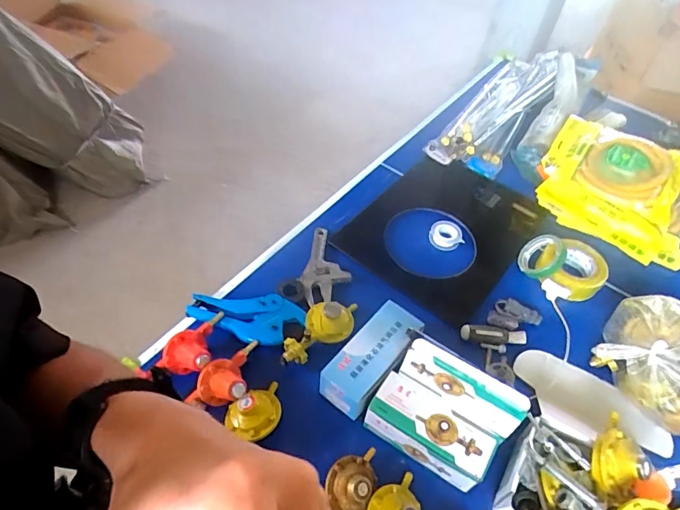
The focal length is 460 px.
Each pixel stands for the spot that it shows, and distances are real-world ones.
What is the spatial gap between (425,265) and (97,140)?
187.9cm

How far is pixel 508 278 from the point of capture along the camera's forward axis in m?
0.953

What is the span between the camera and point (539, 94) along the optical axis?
1.366 m

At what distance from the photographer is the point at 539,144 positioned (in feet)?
3.909

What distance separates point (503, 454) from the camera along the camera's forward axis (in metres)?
0.698

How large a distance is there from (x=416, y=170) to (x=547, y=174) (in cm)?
31.1

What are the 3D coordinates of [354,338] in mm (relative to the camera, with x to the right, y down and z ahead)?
(25, 137, 749)

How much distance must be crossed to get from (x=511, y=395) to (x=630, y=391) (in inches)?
11.00

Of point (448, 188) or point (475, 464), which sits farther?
point (448, 188)

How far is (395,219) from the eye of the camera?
3.473 feet

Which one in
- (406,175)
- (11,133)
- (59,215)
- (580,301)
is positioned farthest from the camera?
(59,215)

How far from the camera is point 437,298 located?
1.339 metres

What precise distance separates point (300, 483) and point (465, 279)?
46.39 inches

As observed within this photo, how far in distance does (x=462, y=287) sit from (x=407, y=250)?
1.227 feet

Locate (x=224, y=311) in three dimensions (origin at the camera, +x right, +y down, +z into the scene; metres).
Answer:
(-0.208, 0.102, 0.826)

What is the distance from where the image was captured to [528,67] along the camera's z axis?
153.0 cm

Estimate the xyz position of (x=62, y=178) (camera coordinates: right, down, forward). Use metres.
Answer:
(-1.281, -0.350, 2.136)

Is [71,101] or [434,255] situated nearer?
[434,255]

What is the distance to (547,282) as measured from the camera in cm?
92.5

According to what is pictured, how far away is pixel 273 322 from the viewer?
0.827 meters

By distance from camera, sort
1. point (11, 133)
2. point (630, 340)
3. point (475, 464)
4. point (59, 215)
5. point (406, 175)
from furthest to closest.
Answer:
point (59, 215) > point (11, 133) > point (406, 175) > point (630, 340) > point (475, 464)

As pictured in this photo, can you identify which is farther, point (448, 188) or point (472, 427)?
point (448, 188)

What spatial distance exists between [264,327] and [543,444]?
0.481 m
